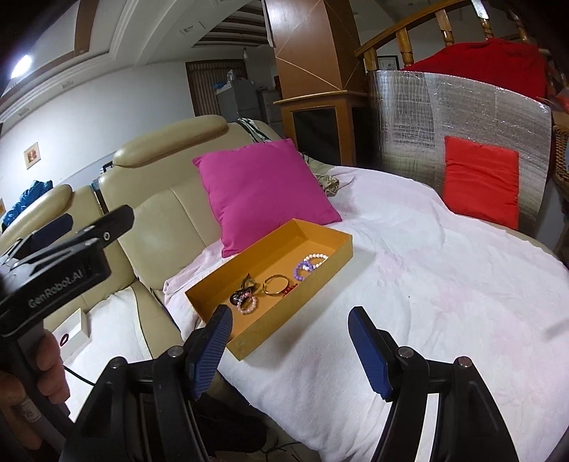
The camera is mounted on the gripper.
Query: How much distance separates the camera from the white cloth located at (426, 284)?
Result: About 40.5 centimetres
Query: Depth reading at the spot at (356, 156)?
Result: About 101.1 centimetres
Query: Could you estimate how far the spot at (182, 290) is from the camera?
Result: About 57.4 centimetres
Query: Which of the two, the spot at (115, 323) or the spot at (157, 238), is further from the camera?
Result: The spot at (157, 238)
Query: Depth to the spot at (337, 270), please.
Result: About 48.9 centimetres
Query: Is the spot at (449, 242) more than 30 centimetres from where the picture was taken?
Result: Yes
